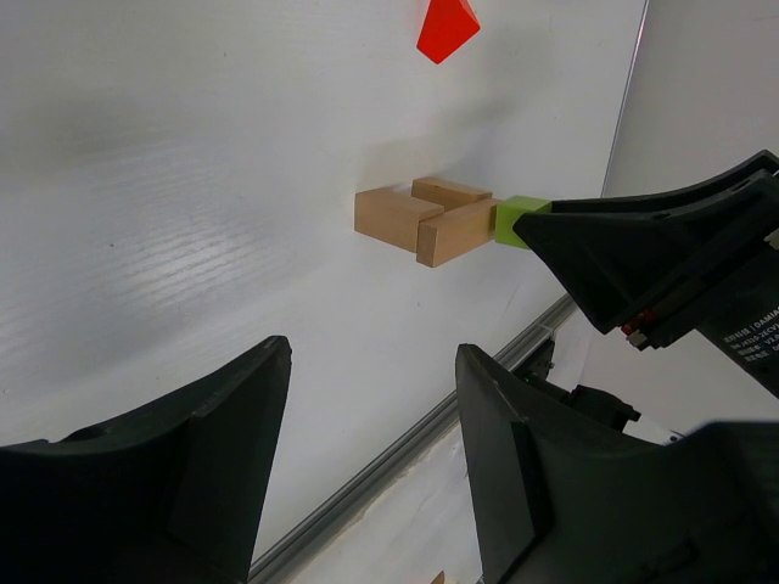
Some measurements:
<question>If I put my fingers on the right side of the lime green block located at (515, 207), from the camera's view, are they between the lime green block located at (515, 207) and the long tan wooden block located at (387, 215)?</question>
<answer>no</answer>
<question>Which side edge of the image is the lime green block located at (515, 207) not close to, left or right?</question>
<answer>left</answer>
